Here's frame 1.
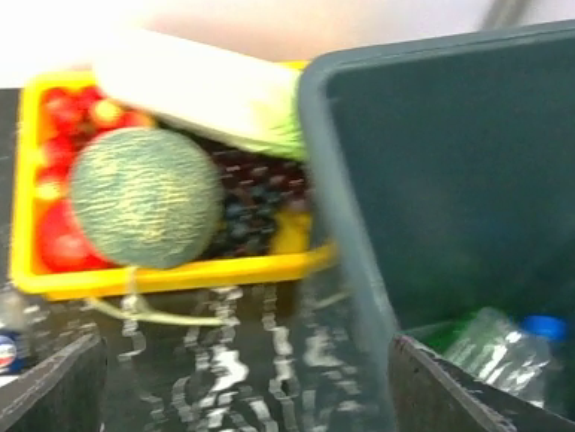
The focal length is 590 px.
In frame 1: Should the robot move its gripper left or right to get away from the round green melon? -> right
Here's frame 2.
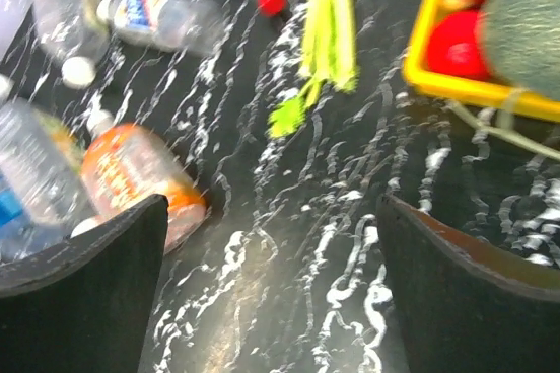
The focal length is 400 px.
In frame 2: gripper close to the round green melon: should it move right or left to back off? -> left
